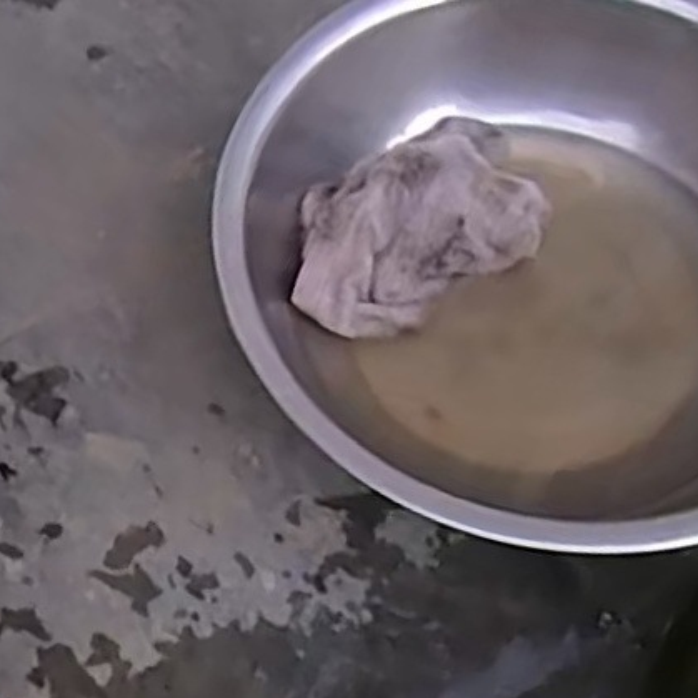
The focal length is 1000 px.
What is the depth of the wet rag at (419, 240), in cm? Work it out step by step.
Endpoints: (294, 306), (532, 181)
Real span ≈ 14.2 cm
Span in pixels = √((532 - 294)² + (306 - 181)²) = 269 px
Distance = focal length × real span / span in pixels = 1000 × 14.2 / 269 = 52.8 cm
